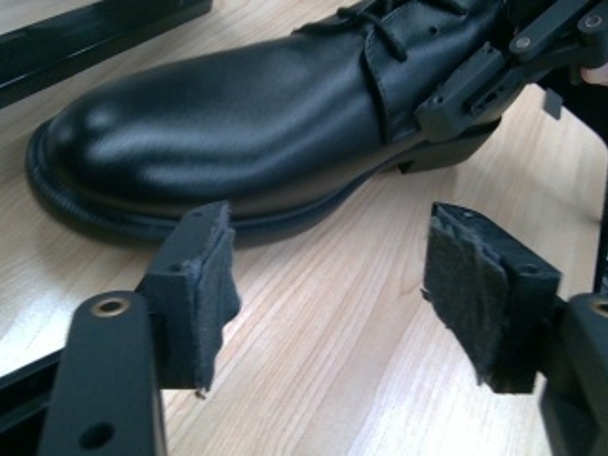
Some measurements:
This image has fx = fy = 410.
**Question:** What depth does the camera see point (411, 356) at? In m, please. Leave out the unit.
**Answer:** 0.22

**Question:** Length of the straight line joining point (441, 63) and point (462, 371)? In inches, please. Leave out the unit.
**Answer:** 6

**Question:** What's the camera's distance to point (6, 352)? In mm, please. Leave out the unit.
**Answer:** 147

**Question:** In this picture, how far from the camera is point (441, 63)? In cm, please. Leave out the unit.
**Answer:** 18

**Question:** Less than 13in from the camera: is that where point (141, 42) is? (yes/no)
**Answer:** yes

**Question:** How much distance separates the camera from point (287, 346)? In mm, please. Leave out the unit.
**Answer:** 194

